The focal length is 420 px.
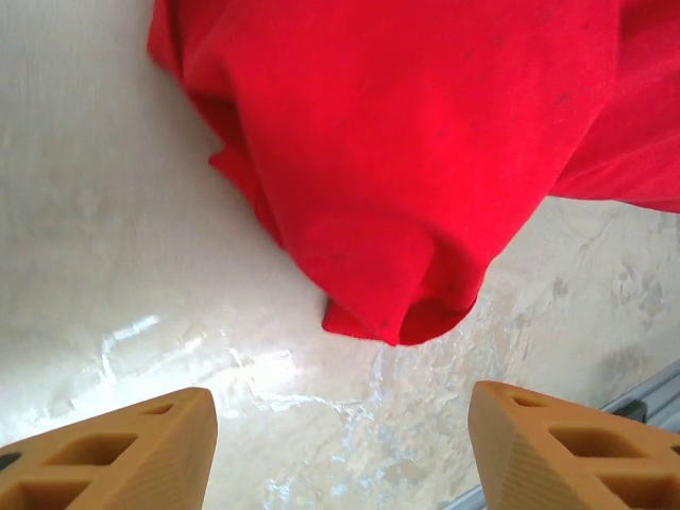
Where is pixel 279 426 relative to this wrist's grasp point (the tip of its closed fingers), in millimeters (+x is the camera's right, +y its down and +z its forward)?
(-25, 43, 88)

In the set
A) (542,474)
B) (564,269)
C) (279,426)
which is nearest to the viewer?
(542,474)

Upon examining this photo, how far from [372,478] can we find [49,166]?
20.3cm

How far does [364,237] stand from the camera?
0.463 ft

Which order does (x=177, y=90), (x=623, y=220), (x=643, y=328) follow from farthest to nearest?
1. (x=643, y=328)
2. (x=623, y=220)
3. (x=177, y=90)

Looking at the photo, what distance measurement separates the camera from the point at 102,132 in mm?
135

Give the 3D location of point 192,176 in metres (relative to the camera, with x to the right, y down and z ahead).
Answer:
(-0.053, -0.028, 0.153)

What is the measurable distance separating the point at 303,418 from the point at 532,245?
20.0cm

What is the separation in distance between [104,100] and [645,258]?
1.577 feet

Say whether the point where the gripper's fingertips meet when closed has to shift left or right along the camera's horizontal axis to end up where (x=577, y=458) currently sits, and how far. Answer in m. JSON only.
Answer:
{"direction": "right", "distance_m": 0.035}

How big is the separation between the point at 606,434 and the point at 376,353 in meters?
0.146

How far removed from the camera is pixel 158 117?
14.4 centimetres

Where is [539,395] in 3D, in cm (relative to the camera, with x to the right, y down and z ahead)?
(4.1, 2.9, 8.2)

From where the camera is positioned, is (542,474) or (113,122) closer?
(542,474)

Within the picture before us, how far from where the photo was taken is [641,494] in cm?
5.9

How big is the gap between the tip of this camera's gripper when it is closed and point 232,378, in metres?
0.087

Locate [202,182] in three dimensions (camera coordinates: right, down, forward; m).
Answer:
(-0.050, -0.026, 0.155)

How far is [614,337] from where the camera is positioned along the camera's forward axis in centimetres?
38.2

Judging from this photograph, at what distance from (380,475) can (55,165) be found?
0.206 m

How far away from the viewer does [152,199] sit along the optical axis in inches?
5.71

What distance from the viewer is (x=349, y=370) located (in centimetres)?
20.2

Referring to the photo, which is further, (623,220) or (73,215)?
(623,220)

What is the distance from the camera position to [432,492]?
0.808ft

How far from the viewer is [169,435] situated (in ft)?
0.236

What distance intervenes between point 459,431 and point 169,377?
18.6cm

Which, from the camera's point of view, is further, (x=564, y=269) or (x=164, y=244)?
(x=564, y=269)

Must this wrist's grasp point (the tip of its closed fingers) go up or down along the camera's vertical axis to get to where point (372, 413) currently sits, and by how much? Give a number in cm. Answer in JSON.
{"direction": "down", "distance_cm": 4.9}
